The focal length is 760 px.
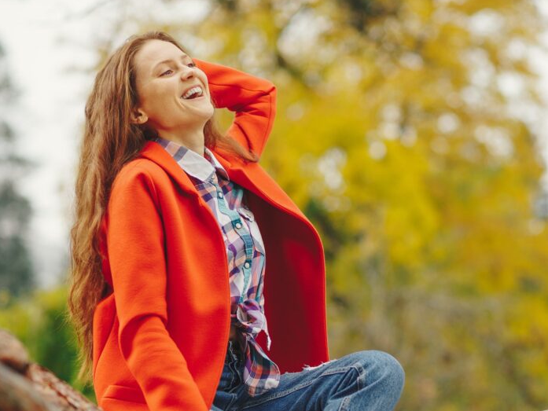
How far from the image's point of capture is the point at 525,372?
11700mm

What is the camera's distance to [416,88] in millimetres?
12227

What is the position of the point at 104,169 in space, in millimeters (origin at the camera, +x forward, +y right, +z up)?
(2245, -496, 105)

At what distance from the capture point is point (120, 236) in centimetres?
198

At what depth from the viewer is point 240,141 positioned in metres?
2.73

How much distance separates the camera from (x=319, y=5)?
9.25m

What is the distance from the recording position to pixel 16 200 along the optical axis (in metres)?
24.3

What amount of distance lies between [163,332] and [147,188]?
0.41 meters

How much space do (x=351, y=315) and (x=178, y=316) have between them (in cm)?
697

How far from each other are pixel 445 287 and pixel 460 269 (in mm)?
2262

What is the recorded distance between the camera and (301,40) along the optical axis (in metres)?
11.7

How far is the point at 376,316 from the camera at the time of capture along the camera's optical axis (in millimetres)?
8608

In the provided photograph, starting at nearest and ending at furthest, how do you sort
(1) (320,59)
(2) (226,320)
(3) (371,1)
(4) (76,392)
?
1. (4) (76,392)
2. (2) (226,320)
3. (3) (371,1)
4. (1) (320,59)

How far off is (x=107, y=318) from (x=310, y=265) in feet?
2.18

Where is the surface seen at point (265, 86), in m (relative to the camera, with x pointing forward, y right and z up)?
(2.88, -0.03, 0.45)

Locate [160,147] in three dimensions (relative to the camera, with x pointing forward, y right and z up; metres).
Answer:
(2.26, -0.33, 0.17)

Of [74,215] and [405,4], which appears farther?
[405,4]

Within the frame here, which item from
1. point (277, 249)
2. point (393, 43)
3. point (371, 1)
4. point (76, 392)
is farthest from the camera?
point (393, 43)

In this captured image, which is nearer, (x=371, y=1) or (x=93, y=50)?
(x=371, y=1)

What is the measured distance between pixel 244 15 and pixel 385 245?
14.0 feet

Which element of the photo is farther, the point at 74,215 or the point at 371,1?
the point at 371,1

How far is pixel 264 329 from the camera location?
2.20m

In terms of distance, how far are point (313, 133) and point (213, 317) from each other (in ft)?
28.7
